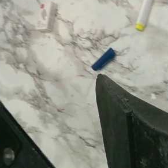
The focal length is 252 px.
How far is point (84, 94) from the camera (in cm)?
38.8
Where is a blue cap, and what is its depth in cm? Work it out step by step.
Location: (103, 59)
Edges: (94, 70), (114, 50)
Size in pixels = sqrt((114 - 94)**2 + (70 - 50)**2) = 28 px
True size ~ 4.3 cm
Distance = focal length * true size / size in pixels = 252 * 4.3 / 28 = 38.7 cm
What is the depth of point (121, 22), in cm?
37.6
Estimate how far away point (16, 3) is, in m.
0.57
